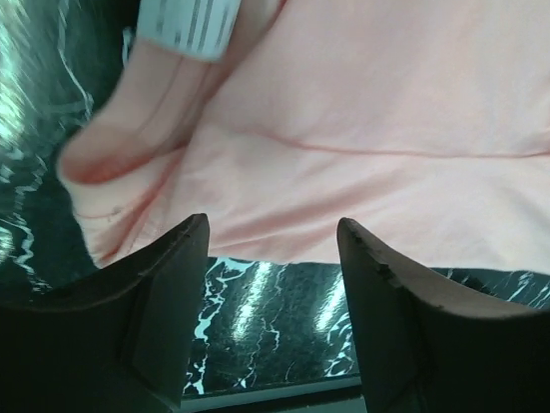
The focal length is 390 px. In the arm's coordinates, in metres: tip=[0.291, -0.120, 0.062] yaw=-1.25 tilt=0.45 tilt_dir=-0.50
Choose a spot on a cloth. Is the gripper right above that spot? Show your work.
Cloth: at (408, 93)
Spot straight below the gripper: (241, 167)
Gap right in the image: about 0.080 m
Gap up in the image: about 0.032 m
Image right, in the arm's axes = (cos(yaw), sin(yaw)) = (cos(-1.25), sin(-1.25)) = (0.315, -0.949)
Image up, in the arm's axes = (-sin(yaw), cos(yaw)) = (0.949, 0.315)
Move = gap right * image right + gap up * image up = 0.080 * (0.315, -0.949) + 0.032 * (0.949, 0.315) = (0.056, -0.066) m
Target = tip + move = (0.291, -0.120) + (0.056, -0.066) = (0.347, -0.186) m
Distance to move = sqrt(0.056^2 + (-0.066)^2) = 0.087 m
Lined up (within 0.02 m)? 0.087 >= 0.02, so no
